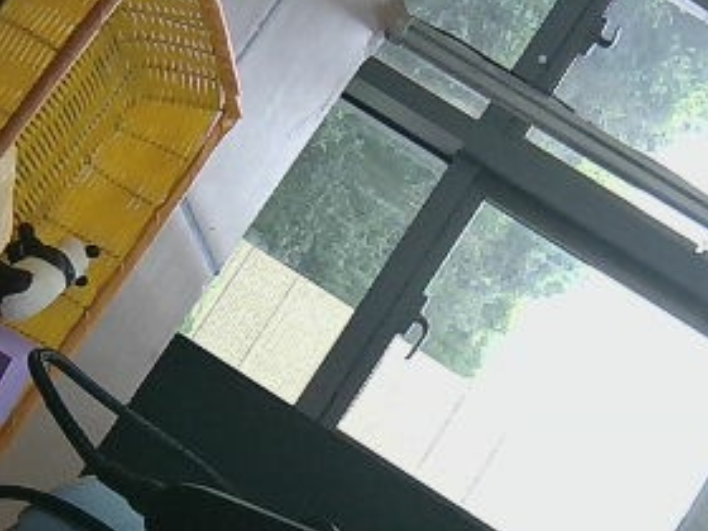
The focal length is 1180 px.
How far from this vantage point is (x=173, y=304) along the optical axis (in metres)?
1.336

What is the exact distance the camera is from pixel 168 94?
0.887m

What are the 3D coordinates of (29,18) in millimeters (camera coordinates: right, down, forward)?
(-174, -132, 650)

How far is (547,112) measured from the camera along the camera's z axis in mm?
1456

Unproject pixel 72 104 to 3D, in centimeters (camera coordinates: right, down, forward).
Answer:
(-18.6, -10.5, 79.1)

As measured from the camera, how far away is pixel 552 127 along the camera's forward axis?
1.456 m

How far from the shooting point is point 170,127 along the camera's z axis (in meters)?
0.893

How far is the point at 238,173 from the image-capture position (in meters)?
1.294

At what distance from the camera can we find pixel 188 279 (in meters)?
1.335

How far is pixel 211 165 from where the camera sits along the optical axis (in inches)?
46.55

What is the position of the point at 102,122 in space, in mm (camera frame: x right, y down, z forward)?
(-179, -101, 854)

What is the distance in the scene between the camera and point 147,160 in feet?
2.917
